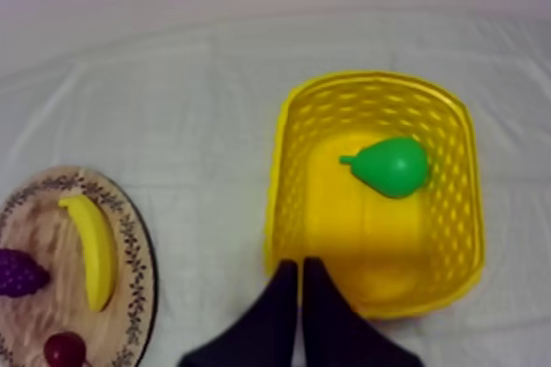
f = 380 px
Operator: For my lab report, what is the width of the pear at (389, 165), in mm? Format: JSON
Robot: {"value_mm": 70}
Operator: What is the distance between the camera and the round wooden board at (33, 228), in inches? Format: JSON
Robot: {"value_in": 15.7}
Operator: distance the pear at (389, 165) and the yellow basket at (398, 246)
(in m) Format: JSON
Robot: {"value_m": 0.086}
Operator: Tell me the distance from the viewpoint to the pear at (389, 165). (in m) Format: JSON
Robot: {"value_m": 0.373}
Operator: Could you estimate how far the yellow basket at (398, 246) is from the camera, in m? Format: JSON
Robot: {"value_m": 0.389}
